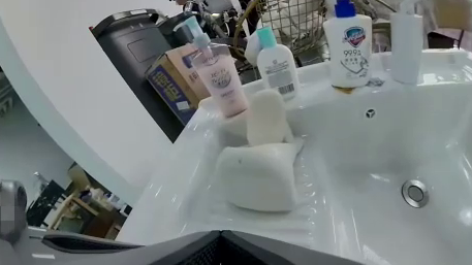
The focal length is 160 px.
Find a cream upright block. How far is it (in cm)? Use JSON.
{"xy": [266, 118], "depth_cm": 22.0}
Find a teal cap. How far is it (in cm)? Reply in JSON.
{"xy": [265, 37], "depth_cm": 21.0}
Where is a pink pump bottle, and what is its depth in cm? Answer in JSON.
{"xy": [225, 81], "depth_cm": 27.2}
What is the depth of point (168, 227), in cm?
18.5
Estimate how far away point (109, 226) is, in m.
0.98
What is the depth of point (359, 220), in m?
0.13
